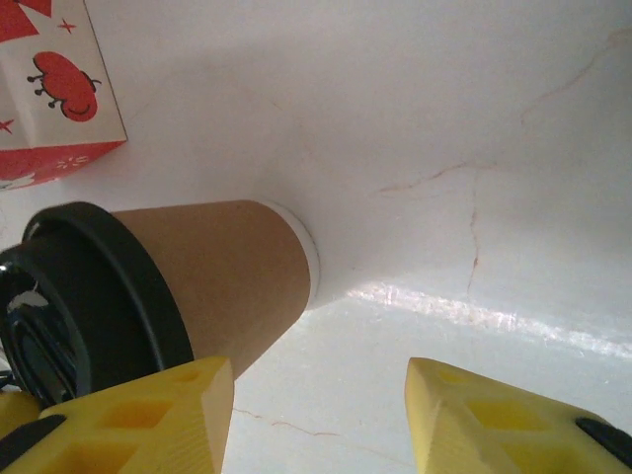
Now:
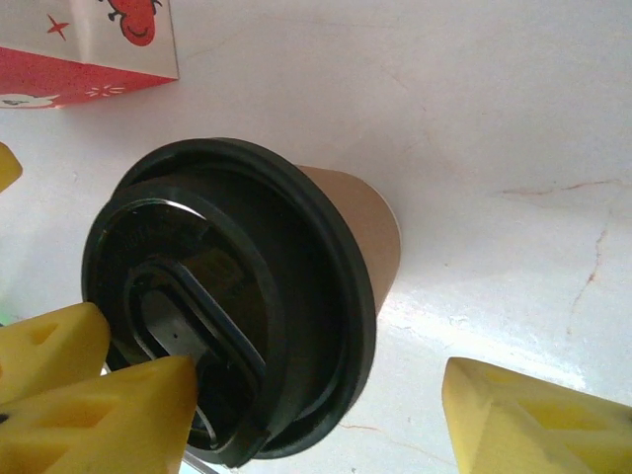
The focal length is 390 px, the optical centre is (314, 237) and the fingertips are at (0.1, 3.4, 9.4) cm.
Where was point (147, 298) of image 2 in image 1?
[25, 341]
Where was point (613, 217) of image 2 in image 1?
[478, 199]
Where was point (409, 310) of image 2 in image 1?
[335, 317]
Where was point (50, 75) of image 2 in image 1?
[5, 164]
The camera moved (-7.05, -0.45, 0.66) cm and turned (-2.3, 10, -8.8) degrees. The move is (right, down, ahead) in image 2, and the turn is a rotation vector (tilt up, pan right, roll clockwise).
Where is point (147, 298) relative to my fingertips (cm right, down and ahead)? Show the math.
Same point in image 1: (25, 341)
Lens distortion: small
Corrected for the turn = (25, 341) rotated by (2.3, -10, 8.8) degrees = (-109, 282)
Parallax in x = -109 − 147 = -256 px
Pixels from centre = -109 − 314 = -423 px
Depth = (focal length × move right − pixels from centre × move ahead) ÷ parallax = (390 × (-7.05) − (-423) × 0.66) ÷ (-256) = (-2749.5 − (-279.18)) ÷ (-256) = -2470.32 ÷ (-256) = 9.6 cm
Right of the camera = (x − centre x) × depth ÷ focal length = (147 − 314) × 9.6 ÷ 390 = -4.1 cm
Down from the camera = (y − centre y) × depth ÷ focal length = (298 − 237) × 9.6 ÷ 390 = 1.5 cm
From the fingertips = (right, down, depth) − fingertips = (-4.1, 1.5, 9.6) − (0.1, 3.4, 9.4) = (-4.2, -1.9, 0.2) cm
Between the fingers? maybe
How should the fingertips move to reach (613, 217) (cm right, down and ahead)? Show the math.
Same point in image 1: (478, 199)
Lens distortion: small
Corrected for the turn = (478, 199) rotated by (2.3, -10, 8.8) degrees = (408, 205)
Parallax in x = 408 − 613 = -205 px
Pixels from centre = 408 − 314 = 94 px
Depth = (focal length × move right − pixels from centre × move ahead) ÷ parallax = (390 × (-7.05) − 94 × 0.66) ÷ (-205) = (-2749.5 − 62.04) ÷ (-205) = -2811.54 ÷ (-205) = 13.7 cm
Right of the camera ≈ 10.7 cm
Down from the camera ≈ -0.7 cm
From the fingertips = (right, down, depth) − fingertips = (10.7, -0.7, 13.7) − (0.1, 3.4, 9.4) = (10.6, -4.1, 4.3) cm
Between the fingers? no
